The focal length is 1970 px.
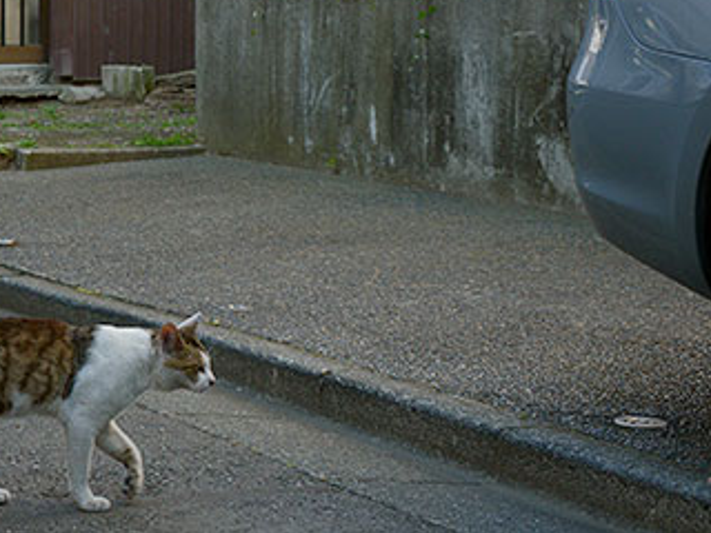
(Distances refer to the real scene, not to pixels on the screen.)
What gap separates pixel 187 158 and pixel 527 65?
3.41 meters

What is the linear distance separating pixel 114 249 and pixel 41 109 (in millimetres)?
6561

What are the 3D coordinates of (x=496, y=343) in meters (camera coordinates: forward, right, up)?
(6.66, 0.47, -0.26)

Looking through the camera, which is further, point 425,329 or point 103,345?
point 425,329

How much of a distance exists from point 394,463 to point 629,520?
2.91 ft

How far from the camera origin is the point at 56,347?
5.02 meters

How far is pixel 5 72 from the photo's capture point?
16236mm

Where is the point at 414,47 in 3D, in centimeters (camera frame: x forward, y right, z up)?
(1051, 31, 117)

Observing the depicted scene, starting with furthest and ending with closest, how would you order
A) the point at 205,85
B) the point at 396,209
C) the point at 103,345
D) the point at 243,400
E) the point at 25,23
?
the point at 25,23, the point at 205,85, the point at 396,209, the point at 243,400, the point at 103,345

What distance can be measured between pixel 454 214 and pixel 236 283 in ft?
6.19

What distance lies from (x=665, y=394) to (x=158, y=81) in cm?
1073

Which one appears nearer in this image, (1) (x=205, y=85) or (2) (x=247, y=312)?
(2) (x=247, y=312)

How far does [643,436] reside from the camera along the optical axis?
5.33 m

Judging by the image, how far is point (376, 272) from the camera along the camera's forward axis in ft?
26.9

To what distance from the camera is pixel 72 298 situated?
782 cm

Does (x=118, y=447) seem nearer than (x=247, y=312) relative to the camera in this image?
Yes

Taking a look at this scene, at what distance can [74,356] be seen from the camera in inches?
198

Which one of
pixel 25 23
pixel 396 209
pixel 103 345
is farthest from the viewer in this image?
pixel 25 23

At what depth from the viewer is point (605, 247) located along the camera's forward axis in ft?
28.0

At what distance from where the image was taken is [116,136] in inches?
531

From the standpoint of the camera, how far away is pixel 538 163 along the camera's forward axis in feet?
31.8

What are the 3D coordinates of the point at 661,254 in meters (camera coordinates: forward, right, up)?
(5.12, 0.78, 0.03)

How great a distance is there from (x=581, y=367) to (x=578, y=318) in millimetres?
850
